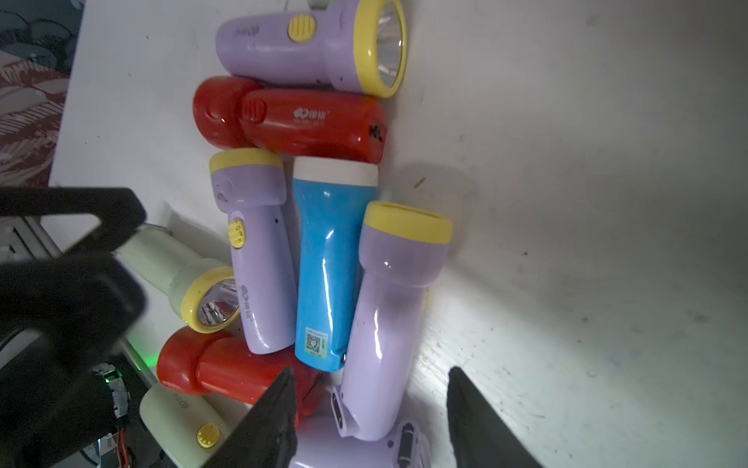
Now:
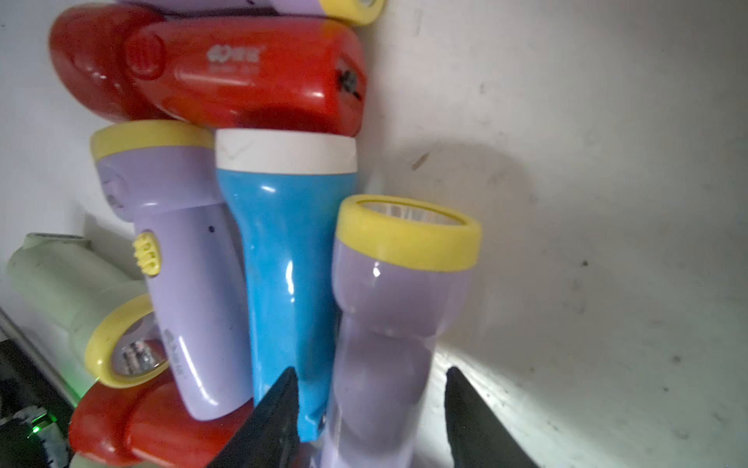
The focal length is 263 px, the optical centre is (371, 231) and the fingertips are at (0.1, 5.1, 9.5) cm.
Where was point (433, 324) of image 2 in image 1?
[423, 277]
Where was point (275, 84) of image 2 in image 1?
[333, 131]
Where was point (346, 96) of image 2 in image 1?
[374, 140]
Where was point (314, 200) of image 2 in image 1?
[351, 201]
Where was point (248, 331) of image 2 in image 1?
[297, 292]
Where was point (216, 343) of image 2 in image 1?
[273, 298]
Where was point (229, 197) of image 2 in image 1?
[298, 197]
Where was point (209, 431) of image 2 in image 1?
[259, 366]
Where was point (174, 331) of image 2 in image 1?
[247, 286]
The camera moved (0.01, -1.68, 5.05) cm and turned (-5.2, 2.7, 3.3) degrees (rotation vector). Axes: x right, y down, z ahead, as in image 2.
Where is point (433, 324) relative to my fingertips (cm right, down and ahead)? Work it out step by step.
In image 1: (423, 277)
Lens distortion: small
Without the rotation = (423, 277) rotated by (5.2, -2.7, -3.3) degrees = (412, 250)
Shift in y = 250 - 324 = -74 px
Pixels from centre = 250 - 231 = 19 px
Depth = (focal length * move down - pixels from centre * move ahead) / shift = (263 * (-1.68) - 19 * 5.05) / (-74) = (-441.84 - 95.95) / (-74) = -537.79 / (-74) = 7.3 cm
Right of the camera ≈ 1.7 cm
Down from the camera ≈ 2.4 cm
Offset = (right, down, depth) - fingertips = (1.7, 2.4, 7.3) - (0.1, 5.1, 9.5) = (1.6, -2.7, -2.2) cm
If I closed now, would that point be between the fingertips? no
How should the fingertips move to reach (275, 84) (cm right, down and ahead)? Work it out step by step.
In image 1: (333, 131)
Lens distortion: small
Without the rotation = (333, 131) rotated by (5.2, -2.7, -3.3) degrees = (312, 104)
Shift in x = 312 - 275 = 37 px
Pixels from centre = 312 - 371 = -59 px
Depth = (focal length * move right - pixels from centre * move ahead) / shift = (263 * 0.01 - (-59) * 5.05) / 37 = (2.63 - (-297.95)) / 37 = 300.58 / 37 = 8.1 cm
Right of the camera ≈ -3.0 cm
Down from the camera ≈ -4.3 cm
Offset = (right, down, depth) - fingertips = (-3.0, -4.3, 8.1) - (0.1, 5.1, 9.5) = (-3.1, -9.4, -1.4) cm
If I closed now, would that point be between the fingertips? no
